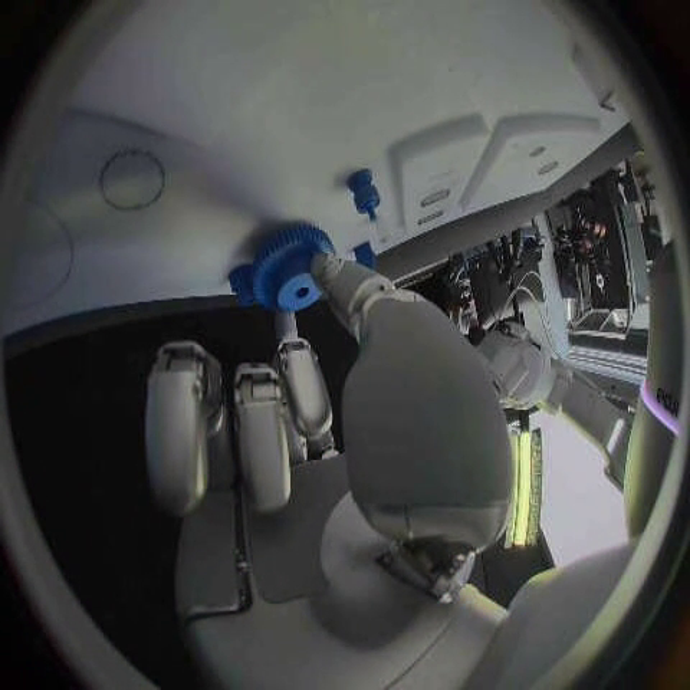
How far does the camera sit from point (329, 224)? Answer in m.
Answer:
0.131
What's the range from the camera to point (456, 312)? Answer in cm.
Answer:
185.5
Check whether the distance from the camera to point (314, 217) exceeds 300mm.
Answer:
nope
